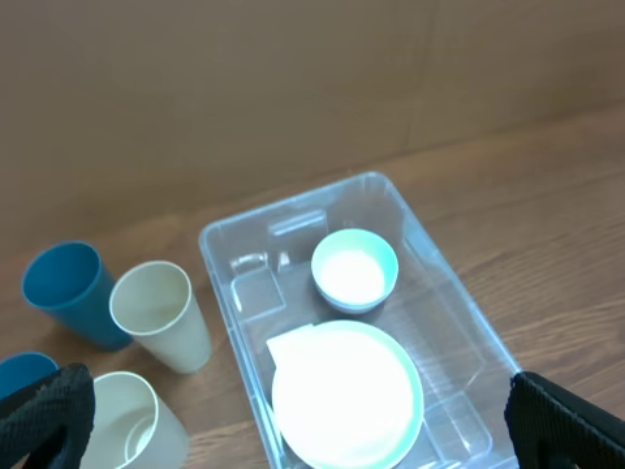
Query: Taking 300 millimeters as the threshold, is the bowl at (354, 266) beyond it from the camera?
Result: yes
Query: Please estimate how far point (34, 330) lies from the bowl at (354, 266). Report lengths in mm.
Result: Around 491 millimeters, point to point.
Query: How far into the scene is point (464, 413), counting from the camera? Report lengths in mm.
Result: 547 millimeters, roughly.
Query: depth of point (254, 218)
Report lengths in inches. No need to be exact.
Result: I'd estimate 22 inches.
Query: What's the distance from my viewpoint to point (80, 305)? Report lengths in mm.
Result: That's 474 millimeters.
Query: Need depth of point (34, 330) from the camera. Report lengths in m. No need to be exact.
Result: About 0.62 meters from the camera.
